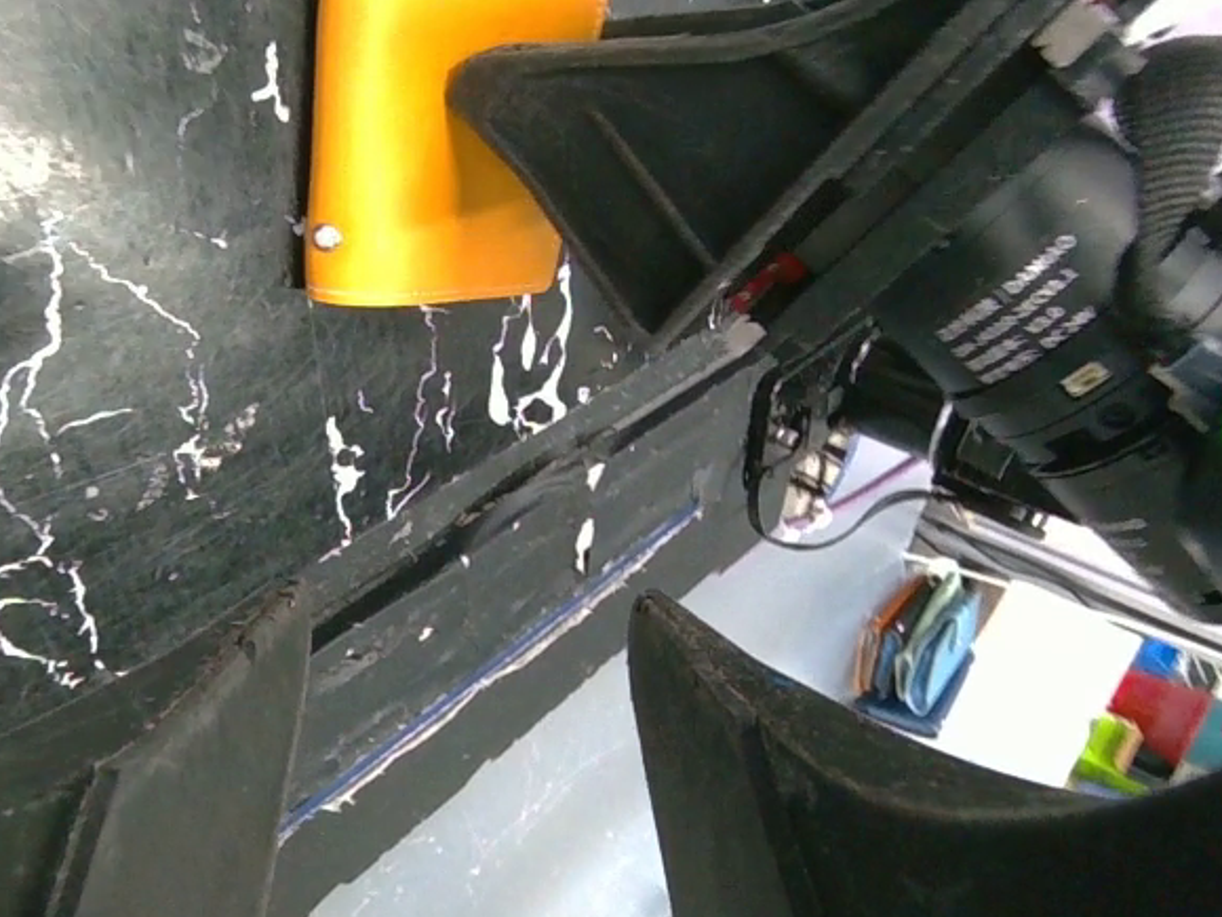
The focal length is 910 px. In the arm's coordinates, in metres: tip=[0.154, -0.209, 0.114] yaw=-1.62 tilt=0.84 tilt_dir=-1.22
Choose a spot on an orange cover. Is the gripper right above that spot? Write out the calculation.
Orange cover: pixel (437, 230)
Spot straight below the gripper: (148, 399)
Offset right in the image ≈ 0.074 m
Offset up in the image ≈ 0.027 m
Image right, in the arm's axes = (cos(yaw), sin(yaw)) = (cos(-1.62), sin(-1.62)) = (-0.049, -0.999)
Image up, in the arm's axes = (-sin(yaw), cos(yaw)) = (0.999, -0.049)
Move = offset right * image right + offset up * image up = 0.074 * (-0.049, -0.999) + 0.027 * (0.999, -0.049) = (0.023, -0.075) m
Goal = tip + move = (0.154, -0.209) + (0.023, -0.075) = (0.177, -0.284) m
Distance to move = sqrt(0.023^2 + (-0.075)^2) = 0.078 m
Lined up (within 0.02 m)? 0.078 >= 0.02, so no
